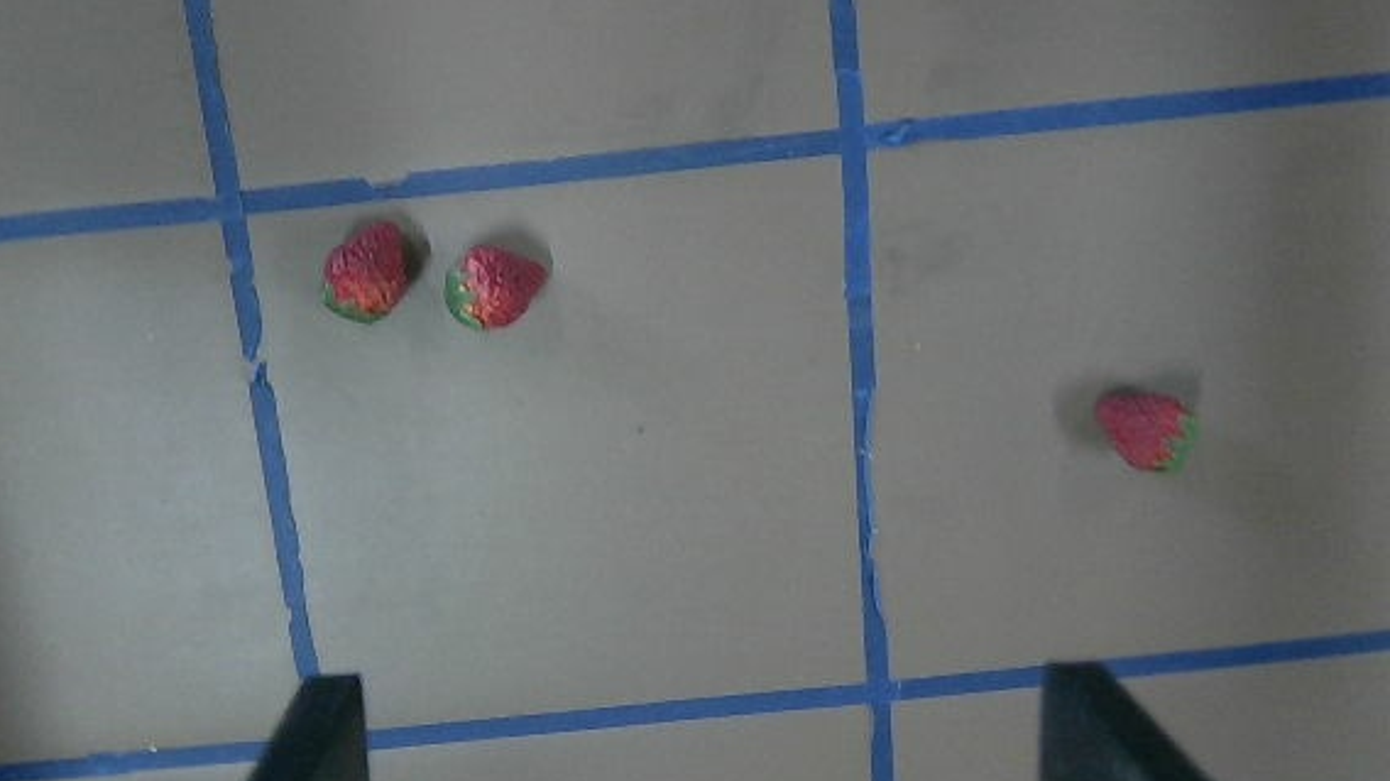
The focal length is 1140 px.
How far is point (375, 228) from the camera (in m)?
0.439
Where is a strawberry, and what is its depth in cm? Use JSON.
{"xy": [1153, 429], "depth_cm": 43.9}
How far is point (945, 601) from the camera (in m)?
0.482
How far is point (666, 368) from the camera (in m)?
0.460
